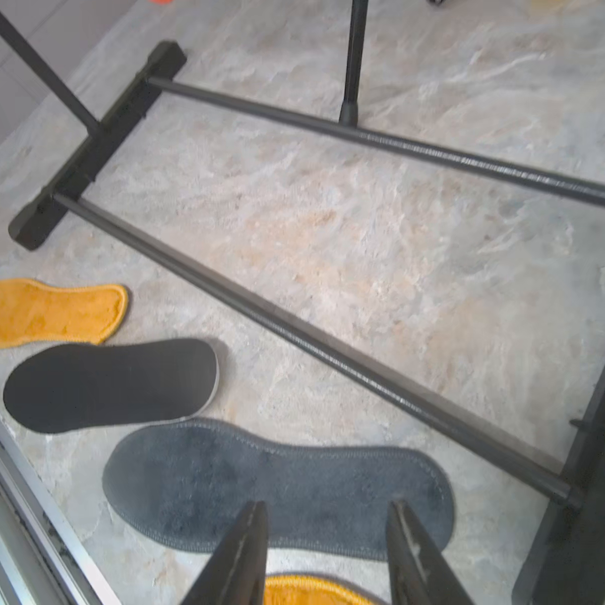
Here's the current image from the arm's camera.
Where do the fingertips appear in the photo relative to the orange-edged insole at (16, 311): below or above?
below

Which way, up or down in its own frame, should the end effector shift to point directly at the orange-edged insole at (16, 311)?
down

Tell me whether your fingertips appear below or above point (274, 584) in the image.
above

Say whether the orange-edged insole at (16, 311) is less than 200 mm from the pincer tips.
nope

